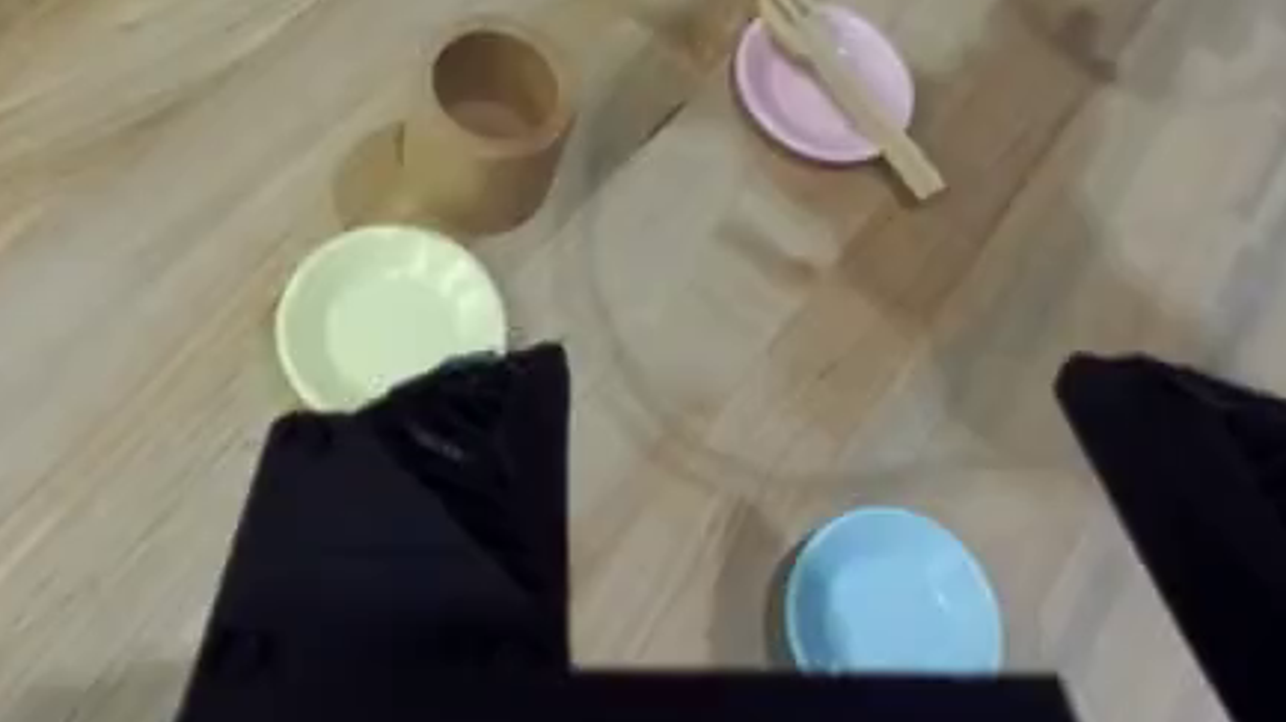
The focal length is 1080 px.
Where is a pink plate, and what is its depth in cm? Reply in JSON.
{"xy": [797, 114], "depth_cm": 45.7}
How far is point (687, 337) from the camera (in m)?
0.412
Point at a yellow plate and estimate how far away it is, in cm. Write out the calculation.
Pixel: (393, 301)
Endpoints: (276, 349), (483, 269)
Size in pixels = sqrt((483 - 276)^2 + (349 - 269)^2) = 222 px
True size: about 7.8 cm
Distance = focal length * true size / size in pixels = 1080 * 7.8 / 222 = 37.9 cm
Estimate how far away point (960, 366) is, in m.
0.431
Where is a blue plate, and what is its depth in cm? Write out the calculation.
Pixel: (889, 589)
Endpoints: (788, 591), (990, 591)
Size in pixels = 990 - 788 = 202 px
True size: about 7.5 cm
Distance = focal length * true size / size in pixels = 1080 * 7.5 / 202 = 40.1 cm
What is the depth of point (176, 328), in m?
0.376
